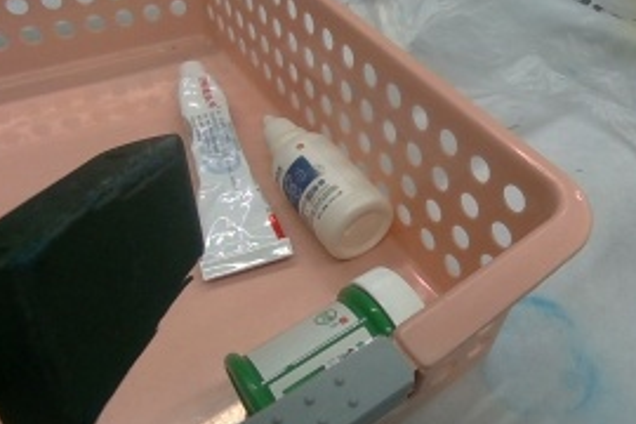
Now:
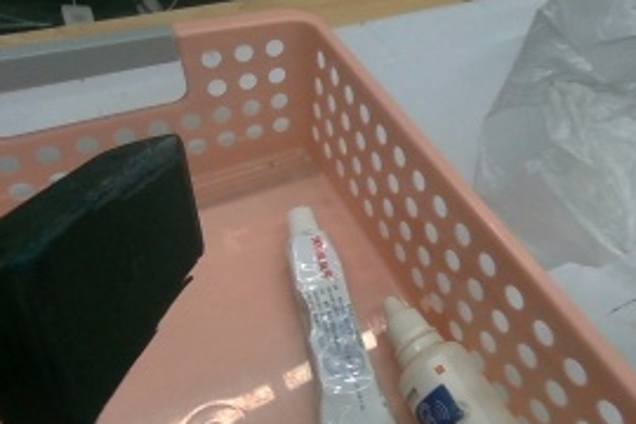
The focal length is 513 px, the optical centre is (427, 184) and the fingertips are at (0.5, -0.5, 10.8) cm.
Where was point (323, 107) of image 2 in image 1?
out of view
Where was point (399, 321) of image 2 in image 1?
[271, 127]
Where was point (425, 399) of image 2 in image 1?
[288, 171]
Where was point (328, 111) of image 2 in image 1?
out of view
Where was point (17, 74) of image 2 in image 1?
out of view
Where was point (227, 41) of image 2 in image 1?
out of view
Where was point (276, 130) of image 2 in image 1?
[174, 13]
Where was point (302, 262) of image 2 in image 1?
[188, 94]
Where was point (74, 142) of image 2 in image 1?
out of view
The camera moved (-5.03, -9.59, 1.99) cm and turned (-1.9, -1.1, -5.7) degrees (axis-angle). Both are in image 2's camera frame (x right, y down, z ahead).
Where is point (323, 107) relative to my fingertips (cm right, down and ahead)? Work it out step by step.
Match in image 1: out of view, so can't triangulate
Depth ≈ 26.1 cm
Right of the camera = (x - centre x) * depth / focal length = (323 - 427) * 26.1 / 513 = -5.3 cm
Down from the camera = (y - centre y) * depth / focal length = (107 - 184) * 26.1 / 513 = -3.9 cm
Offset = (right, down, depth) - fingertips = (-5.3, -3.9, 26.1) - (0.5, -0.5, 10.8) = (-5.8, -3.4, 15.3) cm
Between the fingers? no
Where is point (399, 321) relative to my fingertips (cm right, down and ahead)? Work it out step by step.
Match in image 1: (271, 127)
Lens distortion: small
With the camera's turn undone = (271, 127) rotated by (1.9, 1.1, 5.7) degrees = (288, 95)
Parallax in y = 95 - 321 = -226 px
Pixels from centre = 95 - 184 = -89 px
Depth = (focal length * move down - pixels from centre * move ahead) / parallax = (513 * (-9.59) - (-89) * 1.99) / (-226) = (-4919.67 - (-177.11)) / (-226) = -4742.56 / (-226) = 21.0 cm
Right of the camera = (x - centre x) * depth / focal length = (399 - 427) * 21.0 / 513 = -1.1 cm
Down from the camera = (y - centre y) * depth / focal length = (321 - 184) * 21.0 / 513 = 5.6 cm
Offset = (right, down, depth) - fingertips = (-1.1, 5.6, 21.0) - (0.5, -0.5, 10.8) = (-1.6, 6.1, 10.2) cm
Between the fingers? no
